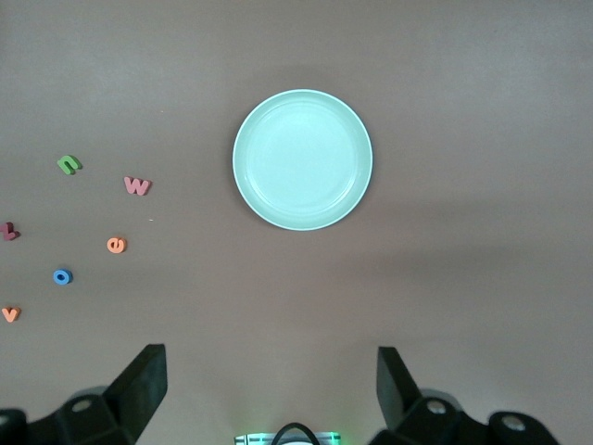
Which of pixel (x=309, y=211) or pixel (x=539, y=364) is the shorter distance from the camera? pixel (x=309, y=211)
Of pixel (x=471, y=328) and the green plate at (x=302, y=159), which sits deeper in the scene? pixel (x=471, y=328)
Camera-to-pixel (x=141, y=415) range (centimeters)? 12.6 centimeters
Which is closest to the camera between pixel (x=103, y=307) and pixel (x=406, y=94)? pixel (x=406, y=94)
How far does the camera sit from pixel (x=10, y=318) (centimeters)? 58.3 centimeters
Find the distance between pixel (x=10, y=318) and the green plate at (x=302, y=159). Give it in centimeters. 54.2 centimeters
